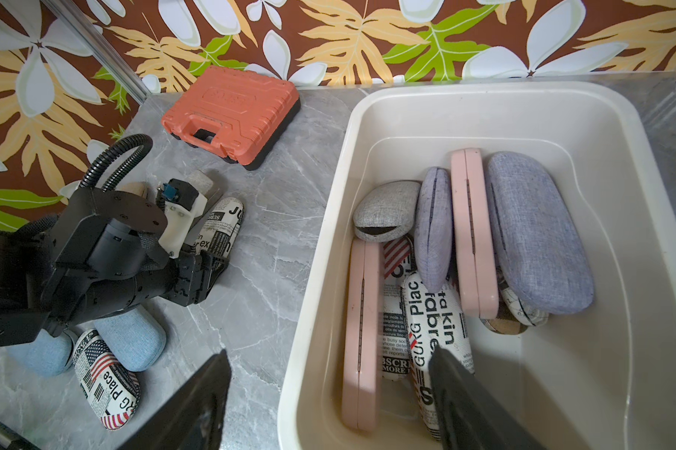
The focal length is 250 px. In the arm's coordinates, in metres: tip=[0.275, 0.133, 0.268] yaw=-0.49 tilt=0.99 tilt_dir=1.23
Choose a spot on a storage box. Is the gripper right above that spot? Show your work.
Storage box: pixel (470, 91)
Spot straight below the gripper: (361, 373)
Offset right in the picture ≈ 0.127 m
Offset up in the picture ≈ 0.222 m
Picture right, in the arm's axes = (cos(yaw), sin(yaw)) = (cos(-0.49), sin(-0.49)) = (0.882, -0.471)
Picture up, in the arm's axes = (-sin(yaw), cos(yaw)) = (0.471, 0.882)
Move = offset right × picture right + offset up × picture up = 0.127 × (0.882, -0.471) + 0.222 × (0.471, 0.882) = (0.217, 0.136) m
New position = tip + move = (0.275, 0.133) + (0.217, 0.136) = (0.492, 0.269) m
Distance to move = √(0.217² + 0.136²) = 0.256 m
Lined up (within 0.02 m)? 0.256 ≥ 0.02, so no
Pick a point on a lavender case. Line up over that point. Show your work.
Lavender case: pixel (536, 233)
Spot straight below the gripper: (361, 373)
Offset right in the picture ≈ 0.156 m
Offset up in the picture ≈ 0.096 m
Picture right, in the arm's axes = (cos(yaw), sin(yaw)) = (cos(-0.49), sin(-0.49)) = (0.882, -0.471)
Picture up, in the arm's axes = (-sin(yaw), cos(yaw)) = (0.471, 0.882)
Move = offset right × picture right + offset up × picture up = 0.156 × (0.882, -0.471) + 0.096 × (0.471, 0.882) = (0.183, 0.011) m
New position = tip + move = (0.275, 0.133) + (0.183, 0.011) = (0.458, 0.144) m
Distance to move = √(0.183² + 0.011²) = 0.183 m
Lined up already (within 0.02 m)? 0.183 ≥ 0.02, so no
